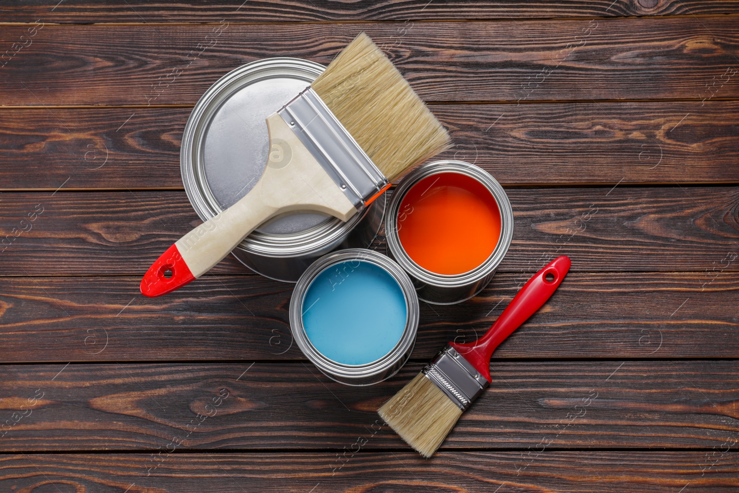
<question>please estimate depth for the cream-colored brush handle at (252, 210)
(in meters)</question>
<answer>About 0.536 meters.</answer>
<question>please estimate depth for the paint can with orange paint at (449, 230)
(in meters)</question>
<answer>About 0.615 meters.</answer>
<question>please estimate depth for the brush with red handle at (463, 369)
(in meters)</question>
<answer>About 0.635 meters.</answer>
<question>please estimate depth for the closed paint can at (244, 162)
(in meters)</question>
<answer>About 0.576 meters.</answer>
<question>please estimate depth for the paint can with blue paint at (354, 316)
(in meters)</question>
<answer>About 0.606 meters.</answer>
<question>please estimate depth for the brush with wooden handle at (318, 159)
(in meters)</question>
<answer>About 0.543 meters.</answer>
